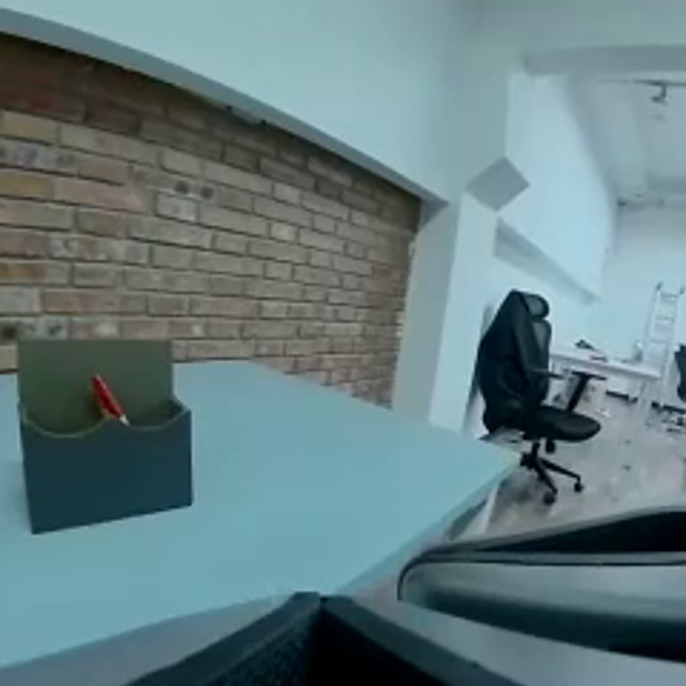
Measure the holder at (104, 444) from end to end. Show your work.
True span ≈ 15.1 cm
Endpoints: (20, 437), (191, 421)
Span in pixels = √((191 - 20)² + (437 - 421)²) = 172 px
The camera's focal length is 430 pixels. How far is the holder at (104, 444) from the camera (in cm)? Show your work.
Depth = focal length · true span / span in pixels = 430 · 15.1 / 172 = 37.8 cm
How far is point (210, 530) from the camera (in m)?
0.384
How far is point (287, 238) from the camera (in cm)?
121.6
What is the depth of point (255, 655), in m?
0.080
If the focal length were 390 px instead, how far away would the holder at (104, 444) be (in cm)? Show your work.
Depth = focal length · true span / span in pixels = 390 · 15.1 / 172 = 34.2 cm
